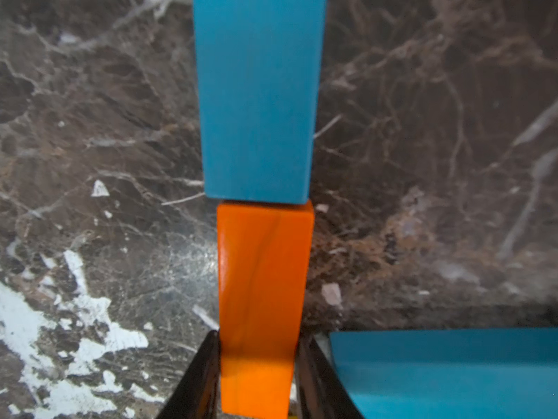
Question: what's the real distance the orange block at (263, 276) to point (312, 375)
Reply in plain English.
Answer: The real-world distance between the orange block at (263, 276) and point (312, 375) is approximately 3.0 centimeters.

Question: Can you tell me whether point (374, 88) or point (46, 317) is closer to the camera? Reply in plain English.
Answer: Of point (374, 88) and point (46, 317), the shallower in depth is point (374, 88).

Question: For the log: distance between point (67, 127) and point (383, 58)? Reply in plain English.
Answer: The distance from point (67, 127) to point (383, 58) is 10.3 centimeters.

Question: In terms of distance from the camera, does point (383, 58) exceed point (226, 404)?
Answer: nope

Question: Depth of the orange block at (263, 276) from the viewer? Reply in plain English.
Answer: The orange block at (263, 276) appears at a camera distance of 7.4 centimeters.

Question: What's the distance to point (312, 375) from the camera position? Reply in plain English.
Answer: From the look of it, point (312, 375) is 7.1 centimeters from the camera.

